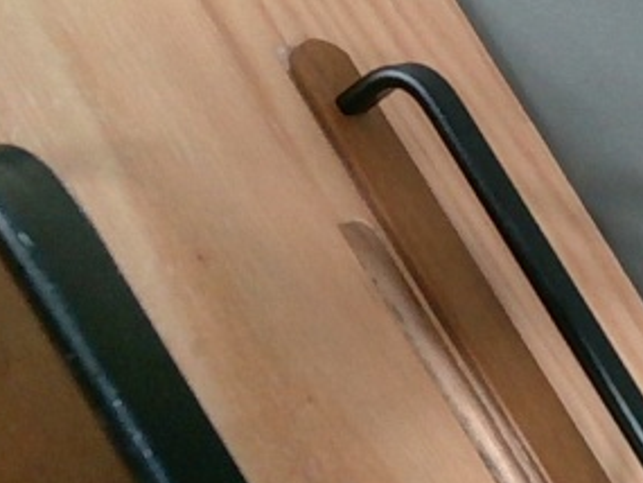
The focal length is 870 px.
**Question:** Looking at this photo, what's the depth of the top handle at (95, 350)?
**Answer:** approximately 5.0in

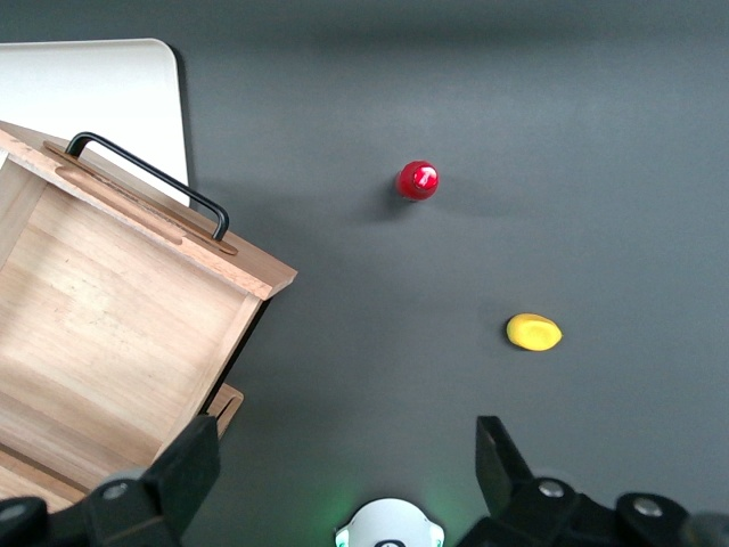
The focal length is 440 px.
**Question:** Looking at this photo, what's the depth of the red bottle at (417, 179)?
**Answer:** approximately 19.8in

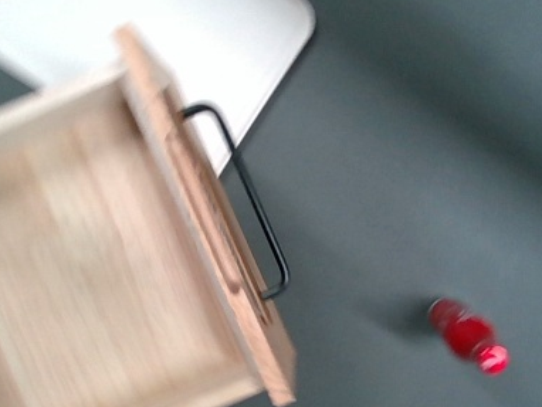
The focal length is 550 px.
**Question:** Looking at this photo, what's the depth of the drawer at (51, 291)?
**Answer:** approximately 20.1in

